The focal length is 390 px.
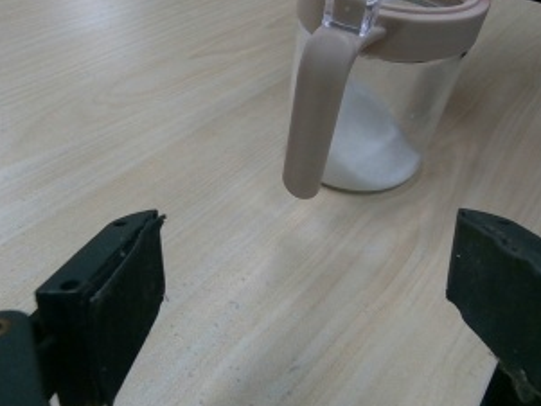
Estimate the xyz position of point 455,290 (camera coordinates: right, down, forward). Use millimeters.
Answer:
(46, 22, 96)

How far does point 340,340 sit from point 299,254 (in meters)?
0.04

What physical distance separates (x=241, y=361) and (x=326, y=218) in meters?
0.08

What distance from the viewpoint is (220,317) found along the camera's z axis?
154 mm

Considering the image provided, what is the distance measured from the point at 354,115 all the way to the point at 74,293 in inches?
5.43

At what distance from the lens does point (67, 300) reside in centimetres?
6.3

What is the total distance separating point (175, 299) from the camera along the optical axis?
0.16 metres

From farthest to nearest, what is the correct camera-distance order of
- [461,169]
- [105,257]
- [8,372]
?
[461,169], [105,257], [8,372]

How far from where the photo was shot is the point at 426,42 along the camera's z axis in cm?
14.2

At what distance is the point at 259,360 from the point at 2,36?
0.31 metres

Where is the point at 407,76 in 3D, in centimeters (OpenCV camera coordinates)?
(5.5, -5.1, 15.5)

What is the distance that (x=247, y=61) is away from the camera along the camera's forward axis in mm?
293

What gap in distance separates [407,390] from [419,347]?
0.060 ft

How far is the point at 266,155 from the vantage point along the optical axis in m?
0.22

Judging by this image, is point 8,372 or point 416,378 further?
point 416,378

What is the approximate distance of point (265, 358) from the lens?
0.14 meters

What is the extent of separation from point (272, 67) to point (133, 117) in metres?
0.11

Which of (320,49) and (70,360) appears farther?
(320,49)

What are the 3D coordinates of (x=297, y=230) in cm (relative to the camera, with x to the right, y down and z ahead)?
(1.3, 1.3, 18.5)

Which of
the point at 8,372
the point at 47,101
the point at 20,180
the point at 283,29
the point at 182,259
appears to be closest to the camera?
the point at 8,372

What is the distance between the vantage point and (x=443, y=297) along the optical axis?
16.5cm

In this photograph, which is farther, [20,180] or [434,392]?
[20,180]

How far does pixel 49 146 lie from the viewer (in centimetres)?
21.5
